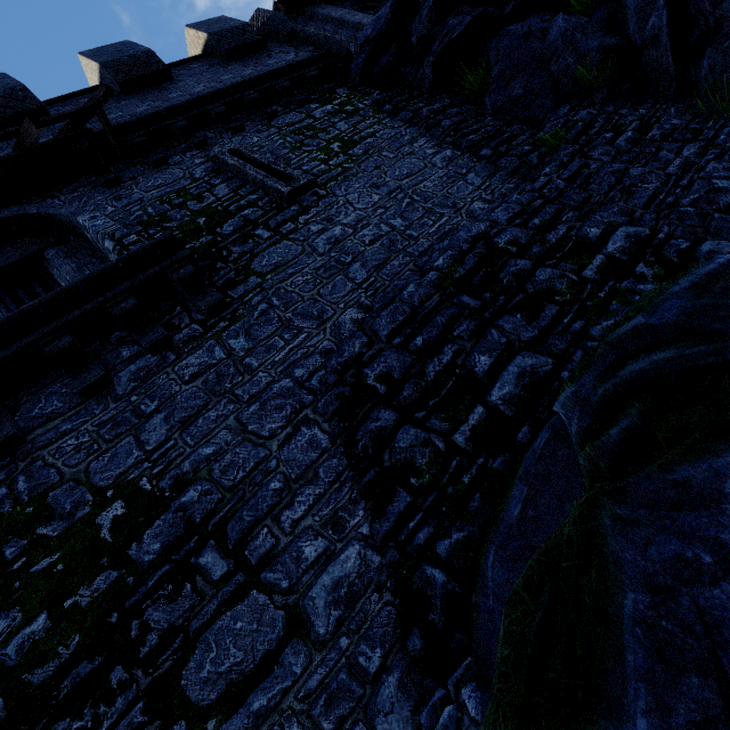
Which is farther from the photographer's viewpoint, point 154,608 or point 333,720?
point 154,608

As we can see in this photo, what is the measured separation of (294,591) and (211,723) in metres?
1.02

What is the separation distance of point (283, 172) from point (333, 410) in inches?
209

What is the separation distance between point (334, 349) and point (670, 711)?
4.15 meters

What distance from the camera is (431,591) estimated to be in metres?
3.16

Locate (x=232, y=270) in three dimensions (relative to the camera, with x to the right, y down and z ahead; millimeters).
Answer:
(-2083, -1475, 5723)

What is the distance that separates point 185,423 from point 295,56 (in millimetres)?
11052

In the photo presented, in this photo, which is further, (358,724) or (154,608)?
(154,608)

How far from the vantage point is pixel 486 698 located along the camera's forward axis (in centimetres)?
242

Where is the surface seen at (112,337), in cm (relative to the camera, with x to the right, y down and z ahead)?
(-344, -38, 498)

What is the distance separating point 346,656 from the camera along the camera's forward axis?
301 cm

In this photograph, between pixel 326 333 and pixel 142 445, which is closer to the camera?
pixel 142 445

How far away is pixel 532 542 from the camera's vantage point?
2.86m

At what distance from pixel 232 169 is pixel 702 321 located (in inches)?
312

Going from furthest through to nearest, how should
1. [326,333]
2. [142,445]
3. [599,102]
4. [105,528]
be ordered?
[599,102]
[326,333]
[142,445]
[105,528]

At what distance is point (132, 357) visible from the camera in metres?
4.77

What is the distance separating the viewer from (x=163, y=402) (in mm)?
4391

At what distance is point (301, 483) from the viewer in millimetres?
3822

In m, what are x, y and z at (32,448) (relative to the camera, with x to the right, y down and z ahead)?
(-3.70, 0.93, 4.06)

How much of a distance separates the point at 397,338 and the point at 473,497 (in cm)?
202

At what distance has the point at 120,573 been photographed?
337 cm

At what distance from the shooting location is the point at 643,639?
1.18m

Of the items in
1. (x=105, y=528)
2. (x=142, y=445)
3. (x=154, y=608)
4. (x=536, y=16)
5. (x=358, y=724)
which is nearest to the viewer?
(x=358, y=724)
